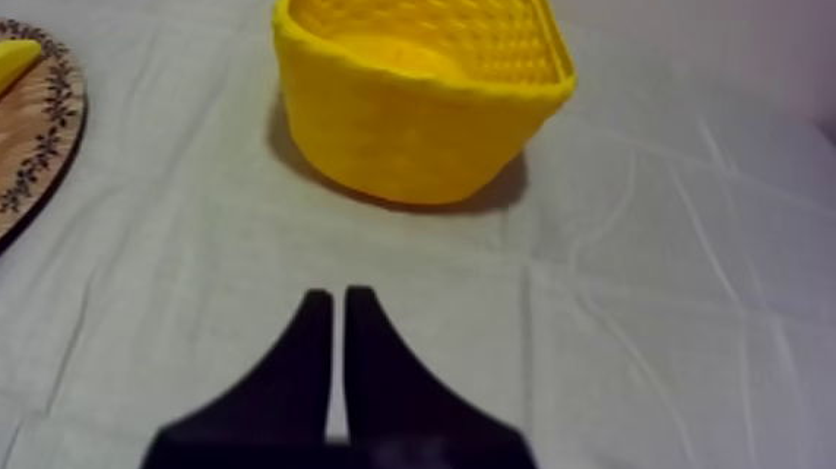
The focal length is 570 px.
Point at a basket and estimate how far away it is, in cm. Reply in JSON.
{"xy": [428, 76], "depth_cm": 27.3}
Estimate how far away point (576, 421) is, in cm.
28.1
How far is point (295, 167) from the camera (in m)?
0.37
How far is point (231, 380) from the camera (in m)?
0.26
